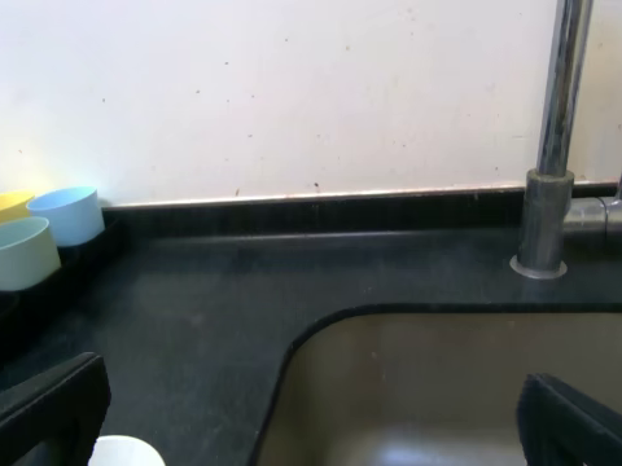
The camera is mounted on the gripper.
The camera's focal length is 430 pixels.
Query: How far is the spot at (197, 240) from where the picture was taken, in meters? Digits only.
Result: 0.534
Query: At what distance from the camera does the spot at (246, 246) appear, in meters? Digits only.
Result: 0.499
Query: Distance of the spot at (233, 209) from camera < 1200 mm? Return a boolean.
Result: true
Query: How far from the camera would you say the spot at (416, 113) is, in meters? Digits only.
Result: 0.465
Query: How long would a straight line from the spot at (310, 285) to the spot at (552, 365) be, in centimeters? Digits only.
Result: 21.4
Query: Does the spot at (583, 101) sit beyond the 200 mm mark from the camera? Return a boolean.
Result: true
